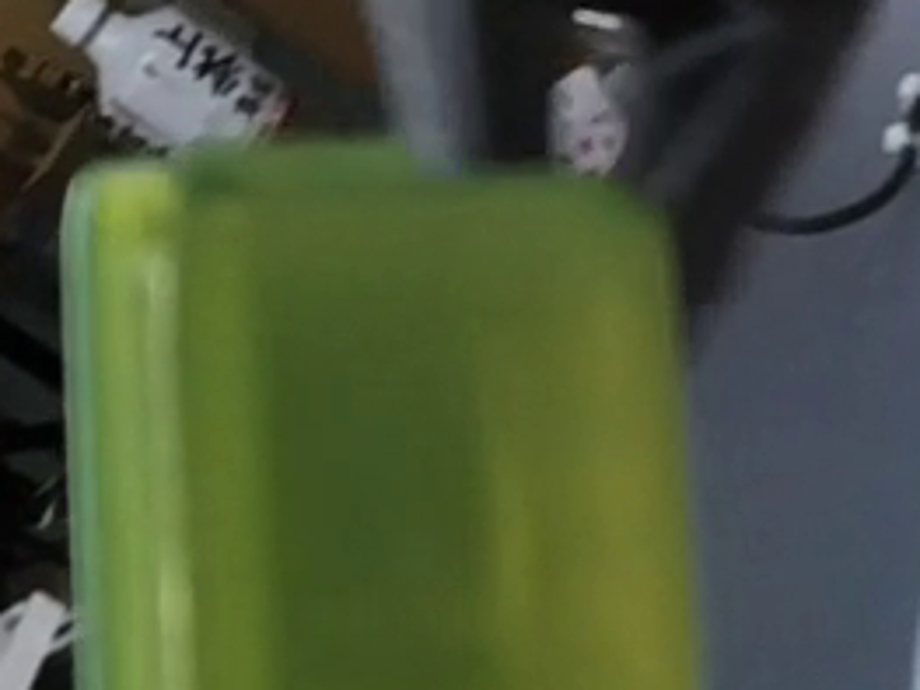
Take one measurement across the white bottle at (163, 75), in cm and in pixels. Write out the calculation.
Actual span: about 6.7 cm
Endpoints: (129, 124), (201, 25)
Span in pixels = sqrt((201 - 129)^2 + (124 - 25)^2) = 122 px
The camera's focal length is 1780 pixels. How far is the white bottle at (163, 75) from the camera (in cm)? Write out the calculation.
Depth = focal length * actual span / span in pixels = 1780 * 6.7 / 122 = 97.8 cm
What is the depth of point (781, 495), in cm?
53.8
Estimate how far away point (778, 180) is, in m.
0.165
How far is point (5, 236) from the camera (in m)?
6.599
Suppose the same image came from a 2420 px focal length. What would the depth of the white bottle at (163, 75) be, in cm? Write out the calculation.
Depth = focal length * actual span / span in pixels = 2420 * 6.7 / 122 = 132.9 cm
